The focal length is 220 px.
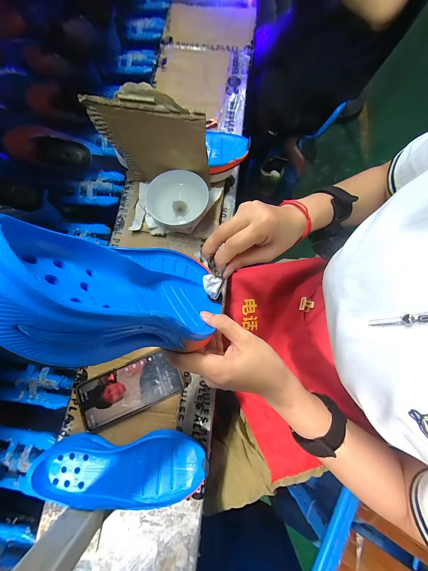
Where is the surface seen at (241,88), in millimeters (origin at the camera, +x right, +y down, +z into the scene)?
(68, -486, 536)

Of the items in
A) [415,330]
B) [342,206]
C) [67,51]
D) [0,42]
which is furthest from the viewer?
[0,42]

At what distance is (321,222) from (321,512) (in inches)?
27.51

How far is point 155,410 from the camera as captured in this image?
355mm

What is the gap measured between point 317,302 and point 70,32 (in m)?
0.877

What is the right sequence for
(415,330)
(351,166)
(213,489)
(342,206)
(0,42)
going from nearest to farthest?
(415,330) → (342,206) → (213,489) → (0,42) → (351,166)

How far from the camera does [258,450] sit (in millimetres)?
414

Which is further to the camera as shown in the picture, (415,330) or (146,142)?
(146,142)

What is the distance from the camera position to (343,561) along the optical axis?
1.582 ft

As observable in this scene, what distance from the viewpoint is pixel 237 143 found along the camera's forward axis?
422 mm

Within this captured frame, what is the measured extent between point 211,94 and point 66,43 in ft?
1.299

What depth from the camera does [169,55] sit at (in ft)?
1.830

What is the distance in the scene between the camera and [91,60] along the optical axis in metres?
0.579

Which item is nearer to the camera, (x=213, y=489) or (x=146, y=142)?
(x=146, y=142)

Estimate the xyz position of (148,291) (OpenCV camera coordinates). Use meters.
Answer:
(-0.061, 0.005, 0.201)

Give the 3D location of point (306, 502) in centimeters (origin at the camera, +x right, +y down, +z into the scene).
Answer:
(25.1, 59.4, 59.9)

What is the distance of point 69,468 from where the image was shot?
313 mm

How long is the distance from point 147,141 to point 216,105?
0.966ft

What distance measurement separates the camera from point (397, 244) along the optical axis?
20.8cm

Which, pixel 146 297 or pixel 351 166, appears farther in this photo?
pixel 351 166

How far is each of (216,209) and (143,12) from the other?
2.747 ft

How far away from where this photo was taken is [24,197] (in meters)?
0.426

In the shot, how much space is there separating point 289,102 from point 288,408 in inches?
32.14
